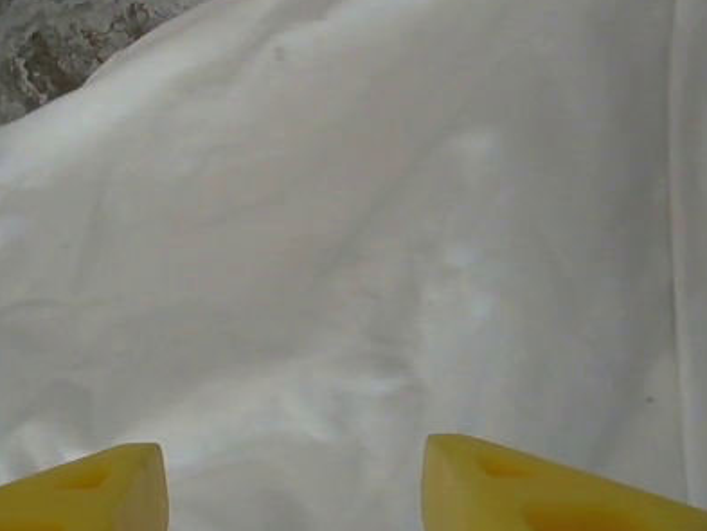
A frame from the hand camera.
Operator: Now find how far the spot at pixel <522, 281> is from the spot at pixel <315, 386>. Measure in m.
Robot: 0.077 metres
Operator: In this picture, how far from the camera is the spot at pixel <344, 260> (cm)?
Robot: 25.0 centimetres
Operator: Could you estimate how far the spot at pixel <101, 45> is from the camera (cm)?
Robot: 32.4 centimetres
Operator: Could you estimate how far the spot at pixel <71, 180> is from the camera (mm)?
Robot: 312 millimetres
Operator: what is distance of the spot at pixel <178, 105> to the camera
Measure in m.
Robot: 0.295 metres
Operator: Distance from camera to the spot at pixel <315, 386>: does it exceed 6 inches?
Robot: yes
